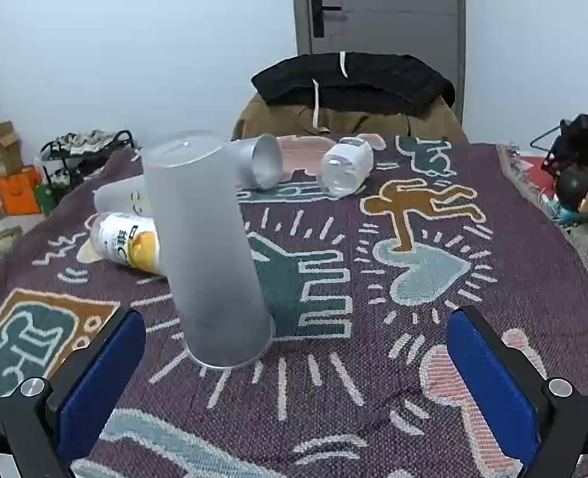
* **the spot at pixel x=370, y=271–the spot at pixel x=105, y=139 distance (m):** 1.932
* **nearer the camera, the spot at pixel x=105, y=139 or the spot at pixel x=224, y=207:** spot at pixel x=224, y=207
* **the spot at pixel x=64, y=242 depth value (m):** 0.472
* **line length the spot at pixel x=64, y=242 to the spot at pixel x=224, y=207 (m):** 0.383
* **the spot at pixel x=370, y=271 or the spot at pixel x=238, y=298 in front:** spot at pixel x=238, y=298
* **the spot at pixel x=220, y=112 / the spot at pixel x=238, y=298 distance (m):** 1.796
